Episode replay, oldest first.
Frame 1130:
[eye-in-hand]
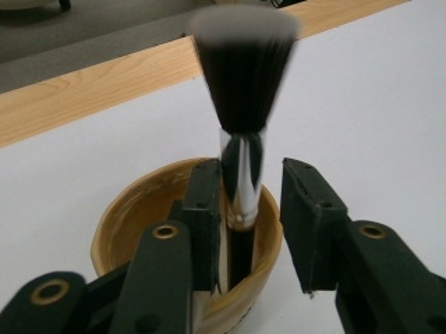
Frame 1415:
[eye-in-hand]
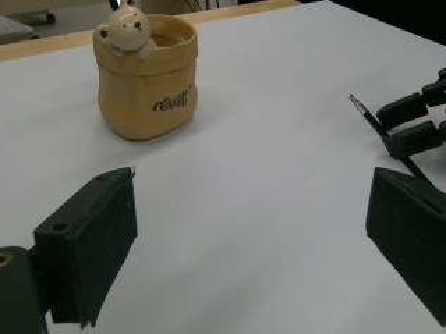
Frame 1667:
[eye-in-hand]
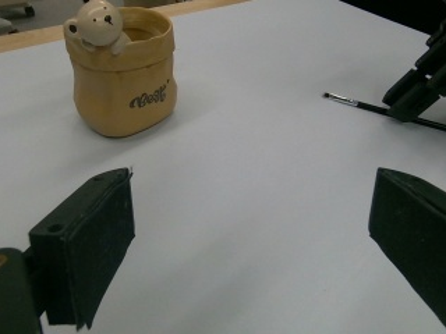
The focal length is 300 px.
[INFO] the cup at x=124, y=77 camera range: 0.215 m.
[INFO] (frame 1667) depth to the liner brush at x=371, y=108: 0.314 m.
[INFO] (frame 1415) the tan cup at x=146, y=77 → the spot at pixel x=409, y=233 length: 0.192 m.
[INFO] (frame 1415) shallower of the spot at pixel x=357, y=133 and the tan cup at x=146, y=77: The tan cup at x=146, y=77.
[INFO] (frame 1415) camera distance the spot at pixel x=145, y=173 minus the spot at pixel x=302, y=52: -0.189 m.
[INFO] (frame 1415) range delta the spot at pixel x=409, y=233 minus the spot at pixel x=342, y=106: -0.250 m.
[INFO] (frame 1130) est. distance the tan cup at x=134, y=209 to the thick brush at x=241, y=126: 0.077 m.
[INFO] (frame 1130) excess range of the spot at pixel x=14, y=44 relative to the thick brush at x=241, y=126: 1.267 m.
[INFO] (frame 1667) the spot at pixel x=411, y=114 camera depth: 0.288 m.
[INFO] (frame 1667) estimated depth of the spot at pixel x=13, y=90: 0.284 m.
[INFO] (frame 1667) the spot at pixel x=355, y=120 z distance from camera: 0.300 m.
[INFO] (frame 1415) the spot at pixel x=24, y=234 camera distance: 0.184 m.
